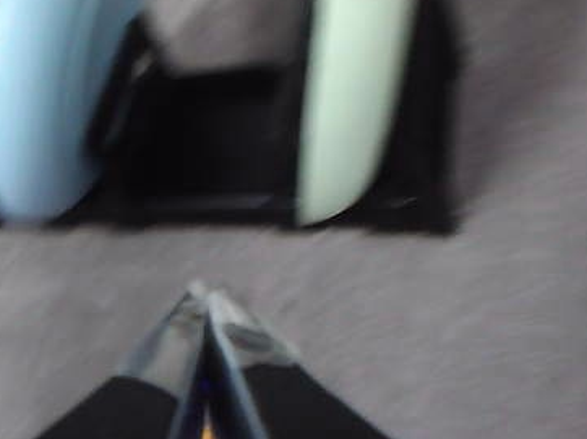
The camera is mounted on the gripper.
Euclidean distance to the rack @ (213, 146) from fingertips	12.4 in.
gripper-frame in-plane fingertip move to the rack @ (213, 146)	0.1 in to the right and 3.0 in down.
